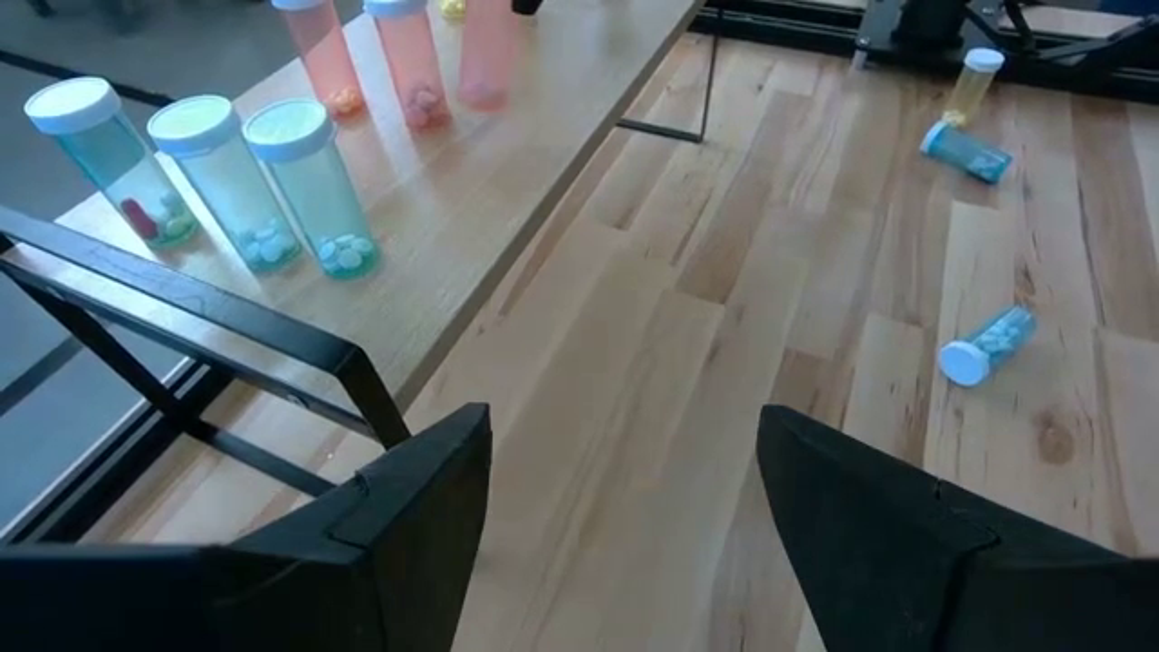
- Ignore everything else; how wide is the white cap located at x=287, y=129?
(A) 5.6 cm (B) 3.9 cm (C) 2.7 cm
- C
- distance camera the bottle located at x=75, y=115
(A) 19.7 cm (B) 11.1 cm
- A
